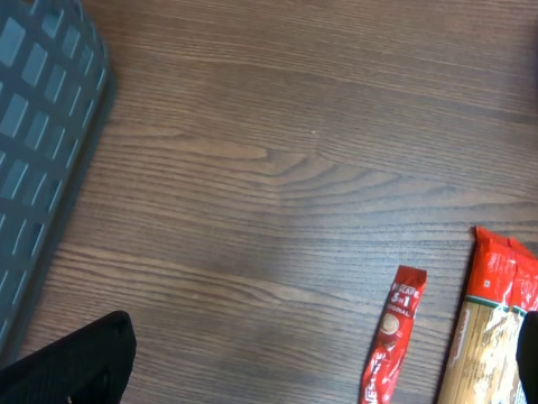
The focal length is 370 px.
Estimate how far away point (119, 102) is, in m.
0.36
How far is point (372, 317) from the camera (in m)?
0.33
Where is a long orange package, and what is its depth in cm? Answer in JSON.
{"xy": [380, 377], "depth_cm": 30.5}
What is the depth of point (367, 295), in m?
0.33
